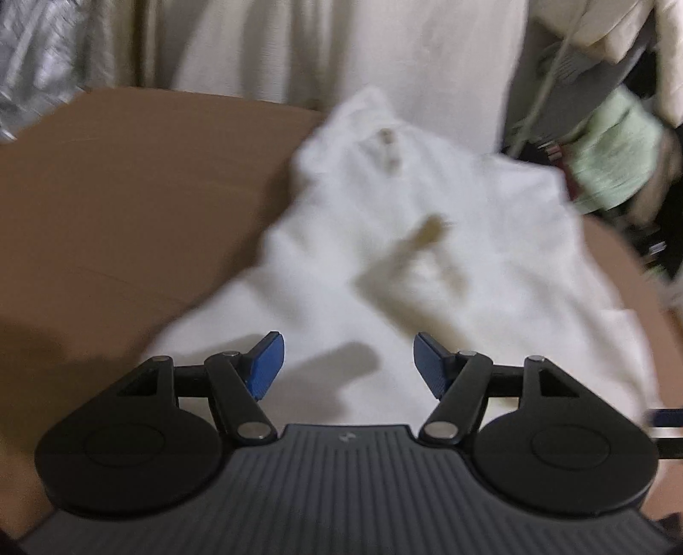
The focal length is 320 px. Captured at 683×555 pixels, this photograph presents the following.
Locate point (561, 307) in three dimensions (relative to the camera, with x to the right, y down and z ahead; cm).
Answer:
(22.0, 3.7, 26.9)

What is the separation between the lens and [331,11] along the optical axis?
475 millimetres

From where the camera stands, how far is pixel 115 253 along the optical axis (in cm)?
18.4

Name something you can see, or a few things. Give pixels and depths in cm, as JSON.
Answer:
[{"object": "brown table", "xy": [128, 192], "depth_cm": 22.8}]

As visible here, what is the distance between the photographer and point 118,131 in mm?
293

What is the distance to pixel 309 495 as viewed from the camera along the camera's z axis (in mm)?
46

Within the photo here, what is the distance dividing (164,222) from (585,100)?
1043 mm

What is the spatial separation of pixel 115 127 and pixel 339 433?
1.439 ft

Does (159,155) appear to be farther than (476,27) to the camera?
No

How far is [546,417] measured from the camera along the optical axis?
59 mm

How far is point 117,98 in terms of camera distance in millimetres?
362

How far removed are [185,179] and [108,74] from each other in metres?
0.840

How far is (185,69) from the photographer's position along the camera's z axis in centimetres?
56.4

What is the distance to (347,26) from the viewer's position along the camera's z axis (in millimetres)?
485

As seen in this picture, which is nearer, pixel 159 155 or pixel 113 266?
pixel 113 266

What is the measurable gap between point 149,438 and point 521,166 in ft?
1.918

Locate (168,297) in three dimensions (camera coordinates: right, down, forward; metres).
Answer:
(-0.111, 0.017, 0.176)
